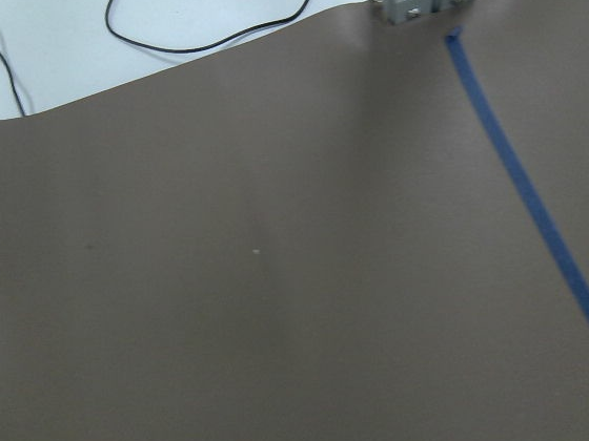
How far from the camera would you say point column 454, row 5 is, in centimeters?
Maybe 34.2 cm.
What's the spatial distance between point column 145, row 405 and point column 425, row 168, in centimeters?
Roughly 22.3 cm.
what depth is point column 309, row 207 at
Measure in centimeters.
Estimated at 31.2 cm.
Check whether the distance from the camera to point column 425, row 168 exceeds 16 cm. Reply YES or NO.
YES
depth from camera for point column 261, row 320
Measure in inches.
Its depth is about 11.6 in.
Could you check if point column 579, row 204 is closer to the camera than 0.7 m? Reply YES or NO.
YES
